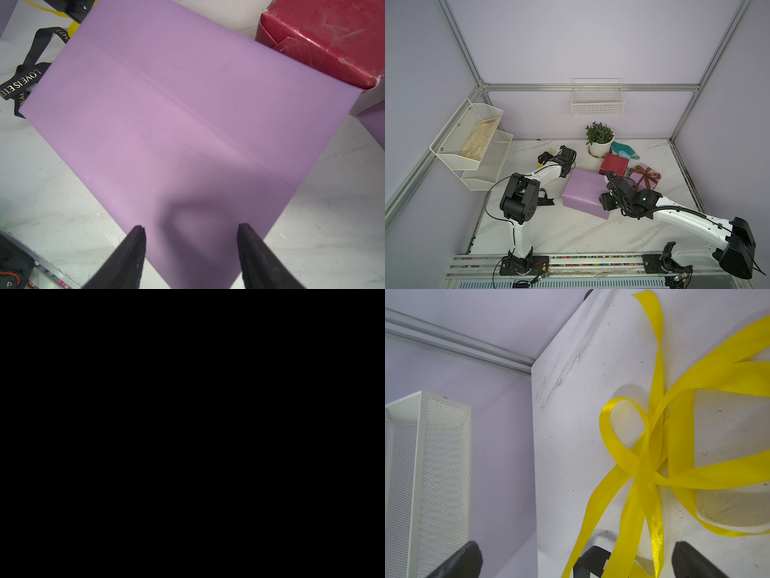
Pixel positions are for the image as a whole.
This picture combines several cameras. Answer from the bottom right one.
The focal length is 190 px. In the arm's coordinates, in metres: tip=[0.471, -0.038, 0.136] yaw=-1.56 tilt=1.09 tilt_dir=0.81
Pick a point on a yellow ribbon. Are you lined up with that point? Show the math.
Yellow ribbon: at (651, 463)
Going straight down, the gripper lands at: (579, 552)
Error right in the picture ≈ -0.022 m (as if seen from straight overhead; perspective puts the point's pixel right of the landing spot)
Error up in the picture ≈ 0.048 m
Picture right, in the arm's axes = (cos(yaw), sin(yaw)) = (cos(-1.56), sin(-1.56)) = (0.011, -1.000)
Picture up, in the arm's axes = (-sin(yaw), cos(yaw)) = (1.000, 0.011)
Move = error right * picture right + error up * picture up = -0.022 * (0.011, -1.000) + 0.048 * (1.000, 0.011) = (0.048, 0.023) m
Goal = tip + move = (0.471, -0.038) + (0.048, 0.023) = (0.519, -0.015) m
Length of the move = sqrt(0.048^2 + 0.023^2) = 0.053 m
Lined up (within 0.02 m)? 0.053 >= 0.02, so no
